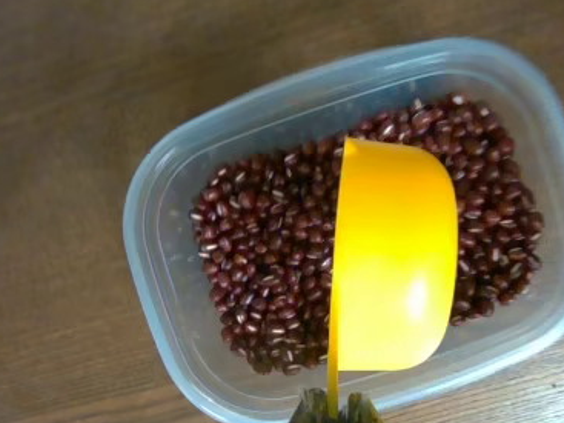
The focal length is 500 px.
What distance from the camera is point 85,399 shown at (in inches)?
10.35

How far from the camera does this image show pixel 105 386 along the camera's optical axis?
26.2 centimetres

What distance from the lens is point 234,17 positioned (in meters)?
0.255

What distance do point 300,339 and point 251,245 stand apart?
0.142 ft

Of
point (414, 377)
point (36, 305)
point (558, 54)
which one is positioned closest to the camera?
point (414, 377)

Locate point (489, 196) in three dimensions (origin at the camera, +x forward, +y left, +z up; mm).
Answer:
(192, -83, 6)

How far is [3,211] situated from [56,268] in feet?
0.129

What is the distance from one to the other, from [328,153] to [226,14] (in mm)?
97

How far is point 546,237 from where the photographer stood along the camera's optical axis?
0.179 metres

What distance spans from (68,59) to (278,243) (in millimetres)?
150

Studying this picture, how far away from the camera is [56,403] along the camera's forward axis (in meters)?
0.265

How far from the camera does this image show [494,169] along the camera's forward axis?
188mm

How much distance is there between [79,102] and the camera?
266 mm

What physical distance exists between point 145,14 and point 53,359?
0.590 feet

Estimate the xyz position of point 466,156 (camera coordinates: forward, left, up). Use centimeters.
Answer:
(19.4, -7.4, 2.2)

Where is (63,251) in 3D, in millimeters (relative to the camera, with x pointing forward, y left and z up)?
(266, 109, -21)

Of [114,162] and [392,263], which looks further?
[114,162]

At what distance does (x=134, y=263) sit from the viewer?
0.598 ft

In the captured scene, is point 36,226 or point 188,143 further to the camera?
point 36,226

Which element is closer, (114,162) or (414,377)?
(414,377)

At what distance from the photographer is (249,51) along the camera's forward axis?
0.253m

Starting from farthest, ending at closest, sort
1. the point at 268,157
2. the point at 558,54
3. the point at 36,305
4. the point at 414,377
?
the point at 36,305
the point at 558,54
the point at 268,157
the point at 414,377

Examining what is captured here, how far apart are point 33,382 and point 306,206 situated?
0.174m
